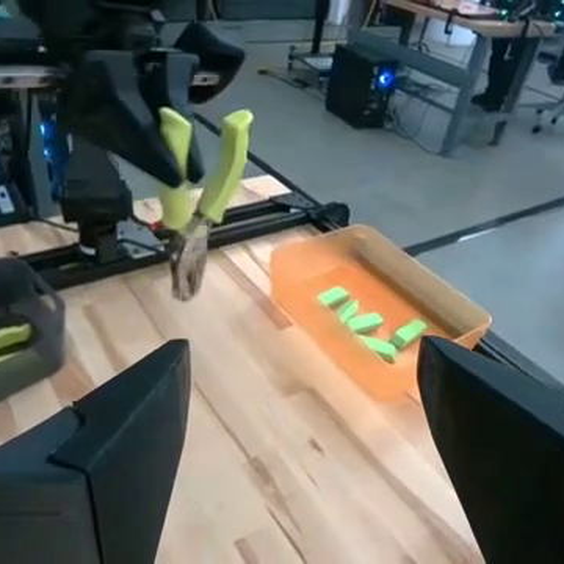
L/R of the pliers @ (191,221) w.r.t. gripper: left
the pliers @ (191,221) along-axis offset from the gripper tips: 21cm
